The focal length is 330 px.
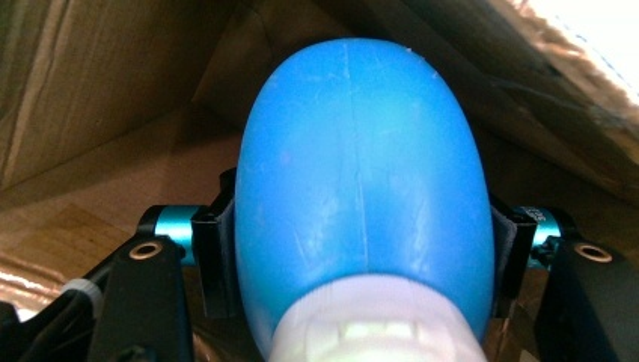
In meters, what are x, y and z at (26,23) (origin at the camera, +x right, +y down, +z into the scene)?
(-0.056, -0.030, 0.063)

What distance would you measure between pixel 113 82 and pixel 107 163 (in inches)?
1.11

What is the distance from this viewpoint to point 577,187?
0.389 ft

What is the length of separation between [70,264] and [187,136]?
10.2cm

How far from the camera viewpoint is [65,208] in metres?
0.088

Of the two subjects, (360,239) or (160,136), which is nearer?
(360,239)

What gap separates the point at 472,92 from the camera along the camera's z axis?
0.113m

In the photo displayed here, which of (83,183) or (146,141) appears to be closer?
(83,183)

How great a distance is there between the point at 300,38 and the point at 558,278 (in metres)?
0.184

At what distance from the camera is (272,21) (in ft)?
0.663

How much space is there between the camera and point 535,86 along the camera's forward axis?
0.067 meters

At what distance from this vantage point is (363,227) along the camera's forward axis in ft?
0.216

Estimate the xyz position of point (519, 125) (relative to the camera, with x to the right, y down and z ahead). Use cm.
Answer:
(6.7, -1.9, 10.9)

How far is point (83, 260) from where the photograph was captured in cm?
7.9

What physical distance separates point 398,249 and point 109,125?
4.37 inches

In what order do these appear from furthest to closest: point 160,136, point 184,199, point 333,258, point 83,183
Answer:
point 160,136 > point 184,199 > point 83,183 > point 333,258

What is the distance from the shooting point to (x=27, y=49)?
6.6 centimetres
